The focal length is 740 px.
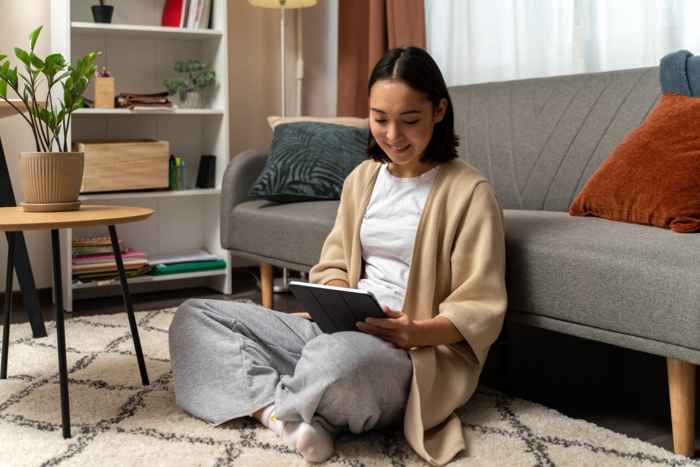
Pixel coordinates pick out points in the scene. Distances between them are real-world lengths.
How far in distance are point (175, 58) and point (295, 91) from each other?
65 cm

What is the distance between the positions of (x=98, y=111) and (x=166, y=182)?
1.22 ft

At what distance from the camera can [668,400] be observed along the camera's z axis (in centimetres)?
177

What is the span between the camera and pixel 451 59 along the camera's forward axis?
9.93 ft

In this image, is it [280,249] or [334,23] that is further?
[334,23]

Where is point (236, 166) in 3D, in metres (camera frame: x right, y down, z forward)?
(-0.41, -0.24, 2.70)

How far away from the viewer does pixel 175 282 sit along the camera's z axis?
3.30m

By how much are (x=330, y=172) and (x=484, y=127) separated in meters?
0.54

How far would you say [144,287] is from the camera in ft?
10.6

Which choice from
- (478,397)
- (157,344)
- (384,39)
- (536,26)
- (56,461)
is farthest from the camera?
(384,39)

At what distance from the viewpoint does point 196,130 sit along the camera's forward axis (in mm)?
3314

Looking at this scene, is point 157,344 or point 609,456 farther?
point 157,344

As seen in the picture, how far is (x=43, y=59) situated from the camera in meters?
2.92

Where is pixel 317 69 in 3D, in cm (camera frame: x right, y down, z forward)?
(-16, -81, 367)

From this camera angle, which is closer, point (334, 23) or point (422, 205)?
point (422, 205)

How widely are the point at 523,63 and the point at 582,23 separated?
0.95ft

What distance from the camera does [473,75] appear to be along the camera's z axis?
294 centimetres

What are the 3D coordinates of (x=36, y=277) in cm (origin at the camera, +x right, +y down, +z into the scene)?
(-127, 18, 302)

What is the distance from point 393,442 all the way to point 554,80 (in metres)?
1.42

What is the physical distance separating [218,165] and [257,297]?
1.91ft

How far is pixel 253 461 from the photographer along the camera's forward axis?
133 cm

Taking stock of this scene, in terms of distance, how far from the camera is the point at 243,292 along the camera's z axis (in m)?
3.15

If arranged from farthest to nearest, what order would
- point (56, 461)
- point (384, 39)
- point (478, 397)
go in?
point (384, 39), point (478, 397), point (56, 461)
